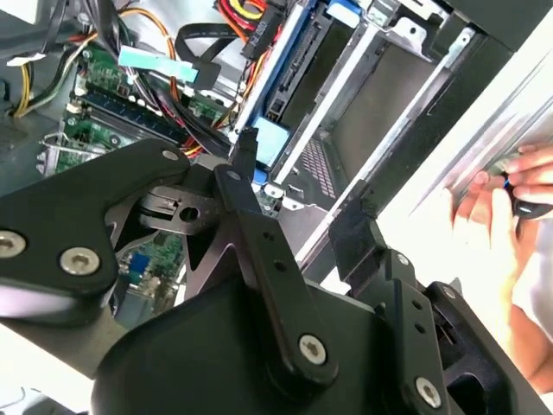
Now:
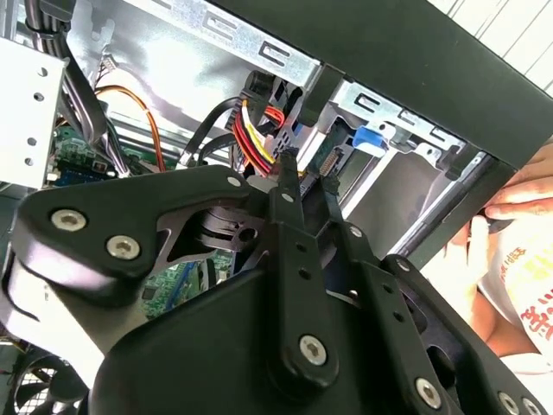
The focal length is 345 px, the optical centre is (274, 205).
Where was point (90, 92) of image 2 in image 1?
out of view
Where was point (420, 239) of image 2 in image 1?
[404, 137]
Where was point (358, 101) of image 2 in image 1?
out of view
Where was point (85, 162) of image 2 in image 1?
[111, 87]
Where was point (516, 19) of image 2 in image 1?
out of view
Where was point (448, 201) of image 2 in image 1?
[435, 92]
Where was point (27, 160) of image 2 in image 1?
out of view
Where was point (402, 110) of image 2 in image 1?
out of view
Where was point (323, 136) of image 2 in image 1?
[303, 11]
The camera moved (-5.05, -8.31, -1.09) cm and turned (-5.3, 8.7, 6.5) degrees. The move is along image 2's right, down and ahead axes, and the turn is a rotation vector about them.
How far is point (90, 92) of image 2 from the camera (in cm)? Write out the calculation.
Match in image 1: out of view, so can't triangulate
Estimated depth ≈ 16.4 cm
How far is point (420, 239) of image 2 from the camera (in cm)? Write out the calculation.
Match in image 1: (404, 137)
Lens distortion: small
Corrected for the turn = (404, 137) rotated by (5.3, -8.7, -6.5) degrees = (339, 96)
Disparity in y = 96 - 239 = -143 px
Pixels from centre = 96 - 205 = -109 px
Depth = (focal length * move down - pixels from centre * move ahead) / disparity = (345 * (-8.31) - (-109) * (-1.09)) / (-143) = (-2866.95 - 118.81) / (-143) = -2985.76 / (-143) = 20.9 cm
